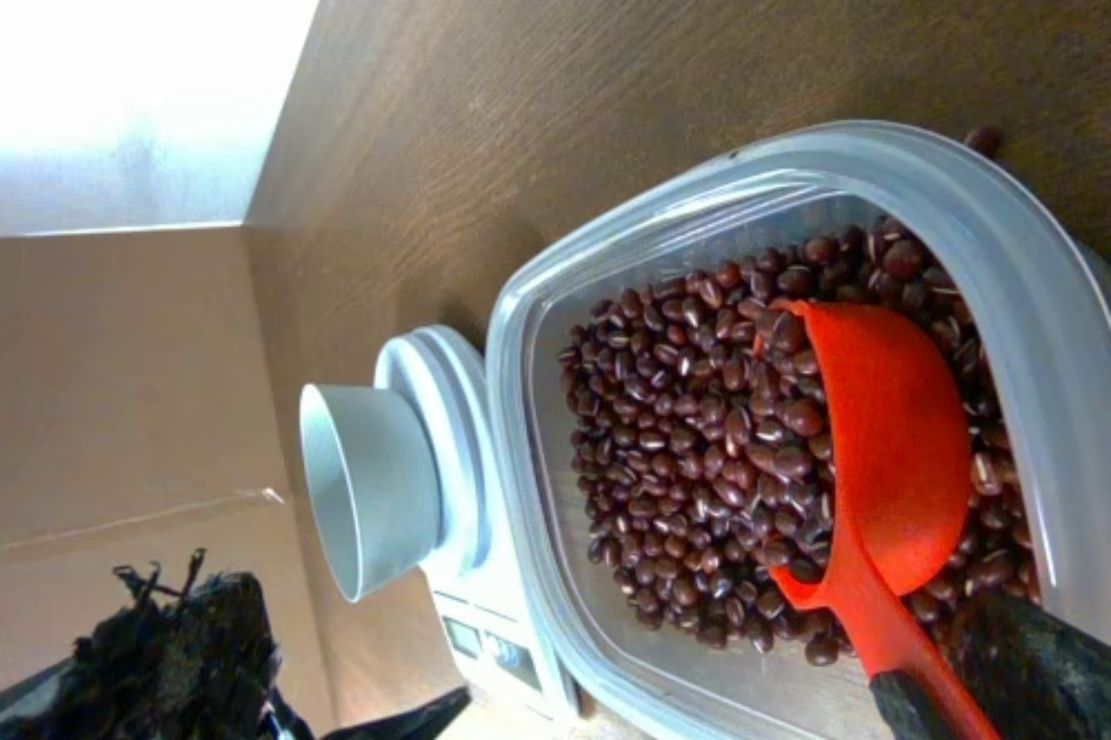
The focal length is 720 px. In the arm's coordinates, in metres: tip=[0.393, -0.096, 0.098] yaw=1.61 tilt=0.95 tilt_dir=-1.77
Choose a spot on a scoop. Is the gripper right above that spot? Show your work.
Scoop: pixel (894, 403)
Where the gripper would land: (1032, 442)
Error right in the image ≈ 0.001 m
Error up in the image ≈ 0.020 m
Image right, in the arm's axes = (cos(yaw), sin(yaw)) = (cos(1.61), sin(1.61)) = (-0.039, 0.999)
Image up, in the arm's axes = (-sin(yaw), cos(yaw)) = (-0.999, -0.039)
Move = error right × image right + error up × image up = 0.001 × (-0.039, 0.999) + 0.020 × (-0.999, -0.039) = (-0.020, 0.000) m
New position = tip + move = (0.393, -0.096) + (-0.020, 0.000) = (0.373, -0.096) m
Length of the move = √((-0.020)² + 0.000²) = 0.02000 m
Lined up (within 0.02 m)? 0.02000 ≥ 0.02, so no
